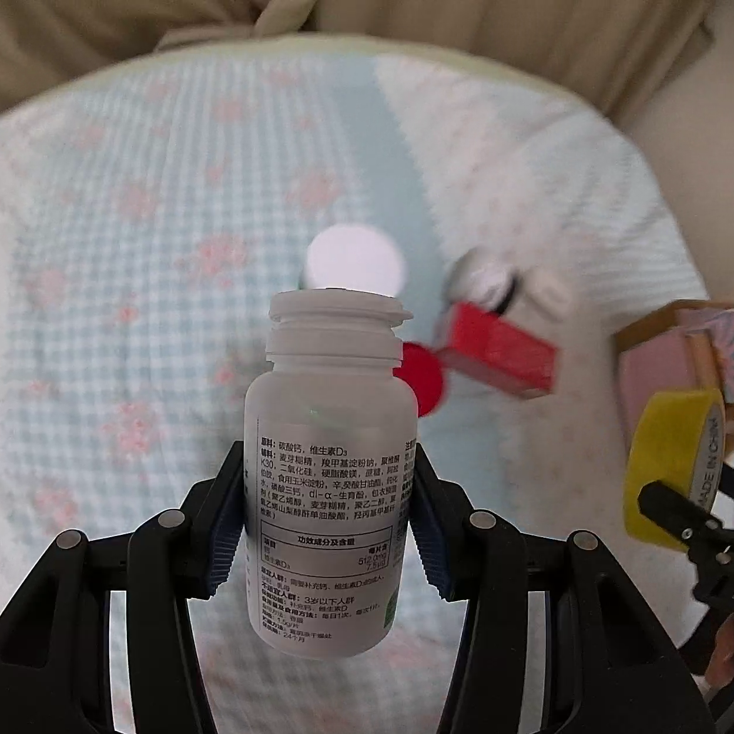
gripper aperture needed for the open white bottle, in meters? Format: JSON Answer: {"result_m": 0.045}
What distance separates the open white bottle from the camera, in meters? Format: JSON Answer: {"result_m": 0.081}
